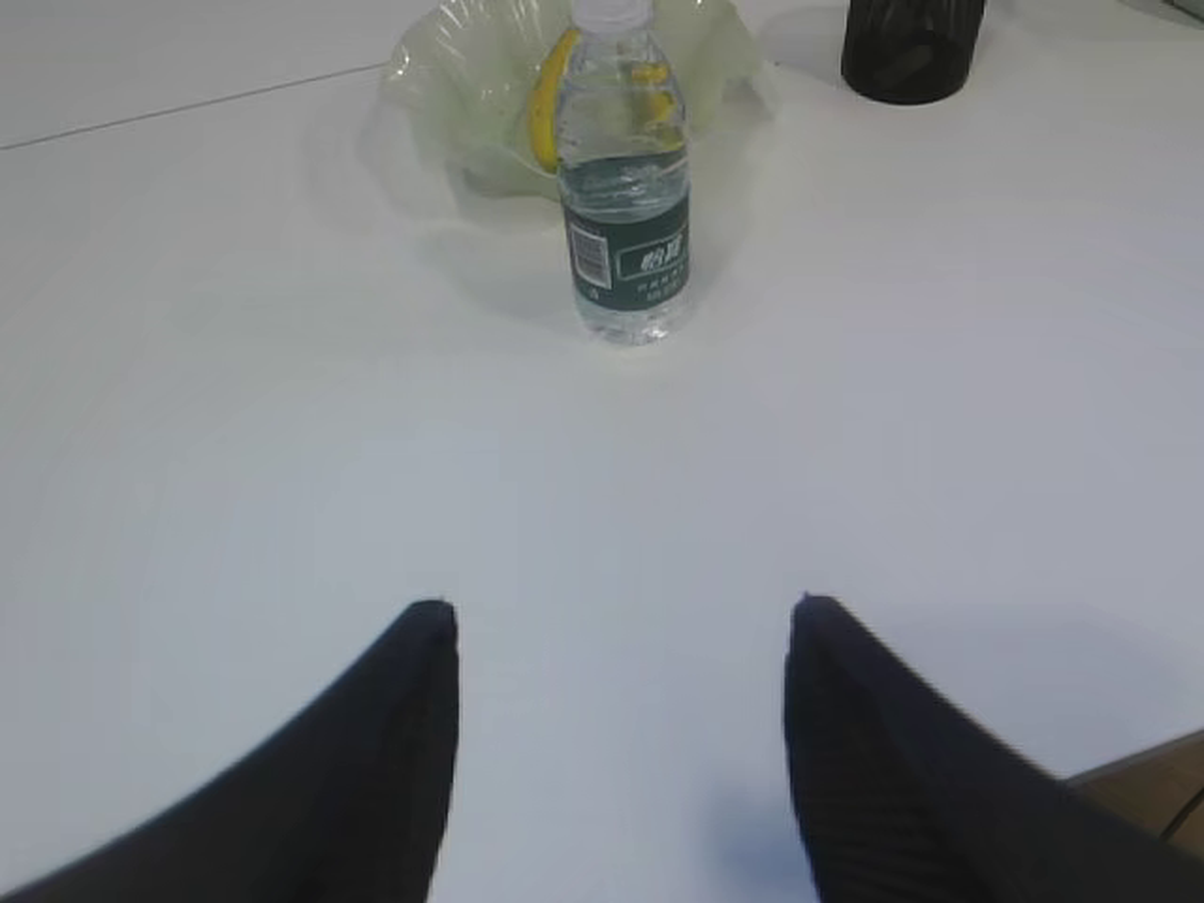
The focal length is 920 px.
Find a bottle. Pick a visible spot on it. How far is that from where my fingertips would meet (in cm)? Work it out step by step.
Where the fingertips would meet: at (621, 666), depth ≈ 12.0 cm
Bottle: at (621, 111), depth ≈ 37.7 cm
Forward = object depth − fingertip depth = 37.7 − 12.0 = 25.7 cm
Right of the fingertips ≈ 0.5 cm
Down from the fingertips ≈ -15.8 cm
Total distance = √(forward² + right² + down²) = √(25.7² + 0.5² + (-15.8)²) = 30.2 cm
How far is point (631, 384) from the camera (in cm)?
45.1
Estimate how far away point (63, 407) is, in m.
0.472
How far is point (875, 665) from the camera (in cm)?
9.7
